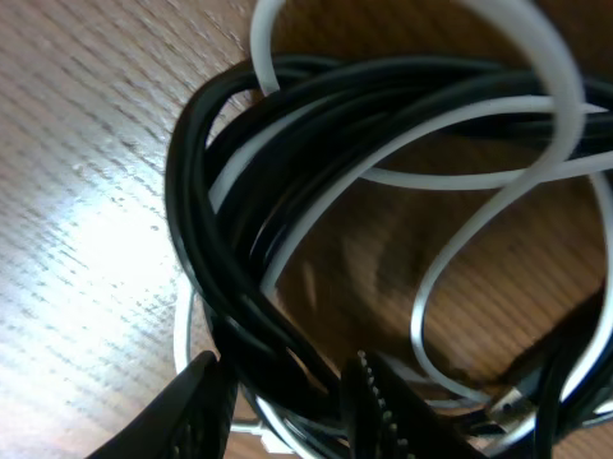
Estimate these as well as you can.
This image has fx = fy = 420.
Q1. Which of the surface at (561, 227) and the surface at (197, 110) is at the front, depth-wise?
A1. The surface at (197, 110).

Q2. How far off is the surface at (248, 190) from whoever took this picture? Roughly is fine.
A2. 9 cm.

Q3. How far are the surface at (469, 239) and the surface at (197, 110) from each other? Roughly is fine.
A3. 7 cm.

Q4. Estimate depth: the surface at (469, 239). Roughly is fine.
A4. 11 cm.

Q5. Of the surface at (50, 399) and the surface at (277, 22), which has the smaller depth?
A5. The surface at (277, 22).

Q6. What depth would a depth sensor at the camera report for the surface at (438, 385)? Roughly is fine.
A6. 13 cm.

